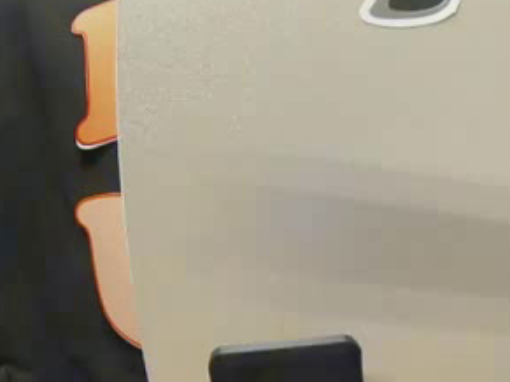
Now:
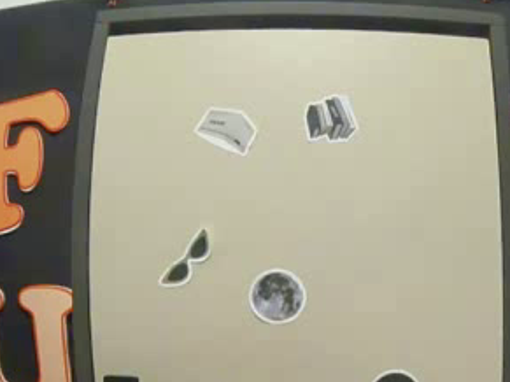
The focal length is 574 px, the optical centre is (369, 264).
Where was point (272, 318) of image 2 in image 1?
out of view
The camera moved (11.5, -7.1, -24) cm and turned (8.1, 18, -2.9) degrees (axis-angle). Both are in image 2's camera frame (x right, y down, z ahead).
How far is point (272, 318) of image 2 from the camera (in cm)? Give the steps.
Match in image 1: out of view, so can't triangulate
Estimated depth ≈ 44.0 cm
